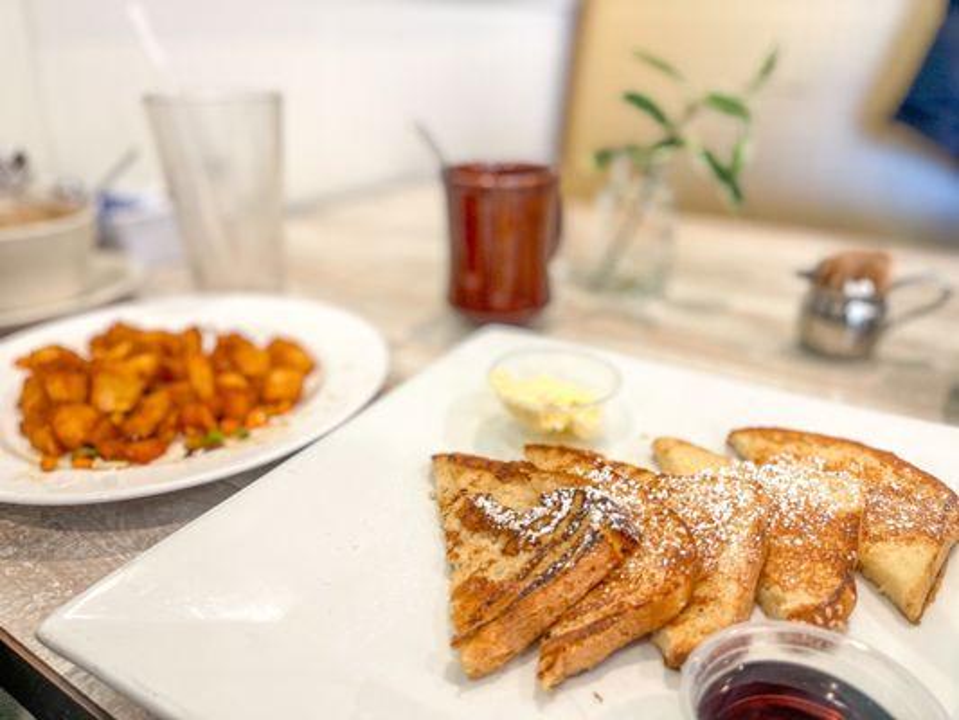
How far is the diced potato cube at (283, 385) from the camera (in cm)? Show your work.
Opposite edges: (263, 384), (303, 384)
Actual size ≈ 2.1 cm
Apparent size = 303 - 263 = 40 px
Focal length ≈ 680 px
Depth = focal length * actual size / apparent size = 680 * 2.1 / 40 = 35.7 cm
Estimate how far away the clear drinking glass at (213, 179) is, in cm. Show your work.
Opposite edges: (216, 92), (216, 290)
Actual size ≈ 14.1 cm
Apparent size = 290 - 92 = 198 px
Depth = focal length * actual size / apparent size = 680 * 14.1 / 198 = 48.4 cm
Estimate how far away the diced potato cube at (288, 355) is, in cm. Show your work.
Opposite edges: (266, 348), (315, 362)
Actual size ≈ 2.8 cm
Apparent size = sqrt((315 - 266)^2 + (362 - 348)^2) = 51 px
Depth = focal length * actual size / apparent size = 680 * 2.8 / 51 = 37.3 cm
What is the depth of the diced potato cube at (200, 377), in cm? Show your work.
Opposite edges: (196, 354), (205, 400)
Actual size ≈ 2.4 cm
Apparent size = sqrt((205 - 196)^2 + (400 - 354)^2) = 47 px
Depth = focal length * actual size / apparent size = 680 * 2.4 / 47 = 34.7 cm
